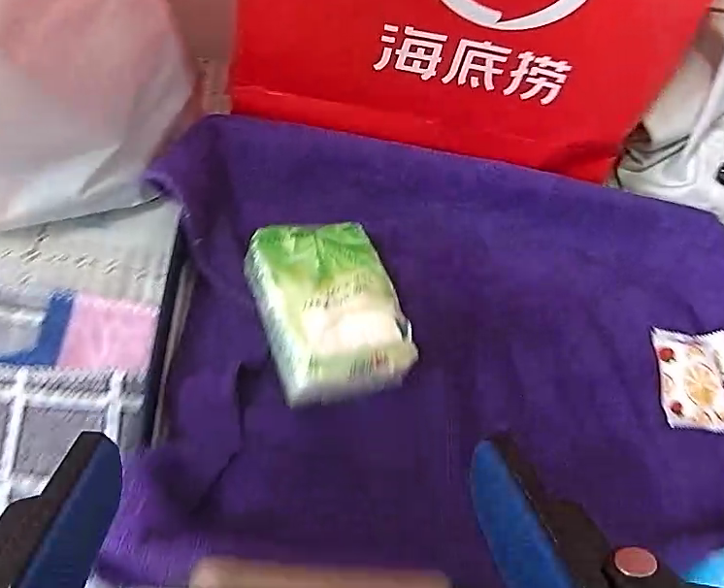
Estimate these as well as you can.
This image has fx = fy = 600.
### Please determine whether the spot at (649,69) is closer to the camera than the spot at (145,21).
no

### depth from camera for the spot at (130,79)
about 23.0 centimetres

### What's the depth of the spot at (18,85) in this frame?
about 17.3 centimetres

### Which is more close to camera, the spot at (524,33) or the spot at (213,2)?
the spot at (524,33)

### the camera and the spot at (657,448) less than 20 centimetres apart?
no

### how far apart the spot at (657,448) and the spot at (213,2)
about 33.4 centimetres

